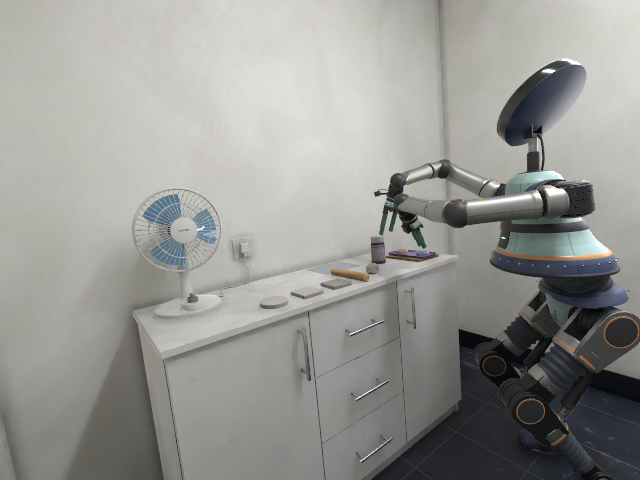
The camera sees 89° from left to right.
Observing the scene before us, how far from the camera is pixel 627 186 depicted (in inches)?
59.84

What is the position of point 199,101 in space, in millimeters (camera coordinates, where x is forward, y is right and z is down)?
(1247, -458, -527)

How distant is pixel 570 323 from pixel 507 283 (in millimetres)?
974

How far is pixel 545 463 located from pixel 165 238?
5.498ft

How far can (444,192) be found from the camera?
88.21 inches

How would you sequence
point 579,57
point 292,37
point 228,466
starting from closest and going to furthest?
point 228,466 < point 292,37 < point 579,57

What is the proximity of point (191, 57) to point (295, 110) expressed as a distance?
0.47 m

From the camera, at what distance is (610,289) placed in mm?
1056

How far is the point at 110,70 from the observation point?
1.07m

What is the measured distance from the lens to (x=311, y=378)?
3.488ft

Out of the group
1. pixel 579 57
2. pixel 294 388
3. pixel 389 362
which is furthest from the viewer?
pixel 579 57

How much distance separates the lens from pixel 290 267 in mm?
1525

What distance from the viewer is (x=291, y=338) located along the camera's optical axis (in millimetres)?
1010

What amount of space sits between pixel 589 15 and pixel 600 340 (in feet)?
4.97

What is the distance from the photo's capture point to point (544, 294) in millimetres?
1309

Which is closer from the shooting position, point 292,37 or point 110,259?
point 110,259

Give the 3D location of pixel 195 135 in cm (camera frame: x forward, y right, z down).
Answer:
(124.4, -47.2, -39.6)

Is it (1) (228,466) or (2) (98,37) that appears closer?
(1) (228,466)

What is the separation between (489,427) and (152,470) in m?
1.44

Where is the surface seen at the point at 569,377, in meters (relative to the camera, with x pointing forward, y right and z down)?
(1.043, 0.794, 0.437)

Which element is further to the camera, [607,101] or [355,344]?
[607,101]

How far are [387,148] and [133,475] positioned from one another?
186.5 cm

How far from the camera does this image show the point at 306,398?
105.5cm
